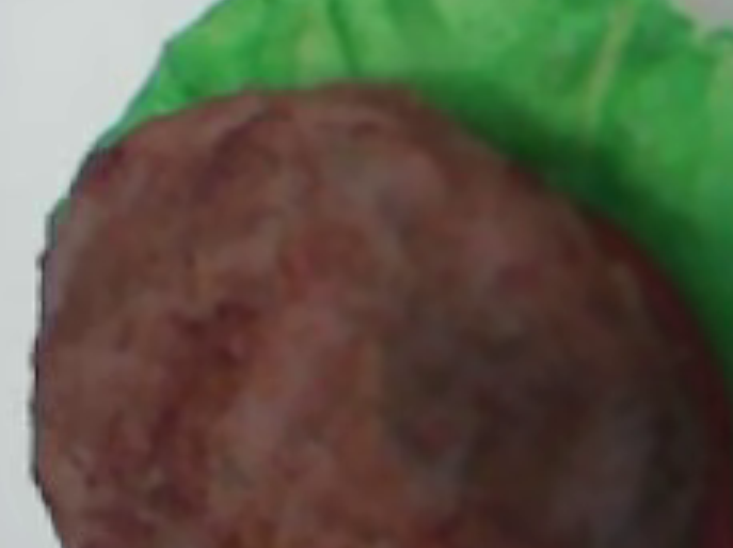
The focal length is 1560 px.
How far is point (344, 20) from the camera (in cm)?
19.4
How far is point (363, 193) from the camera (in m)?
0.17
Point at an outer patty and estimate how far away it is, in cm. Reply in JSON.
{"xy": [372, 440], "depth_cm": 16.3}
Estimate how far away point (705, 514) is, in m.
0.17
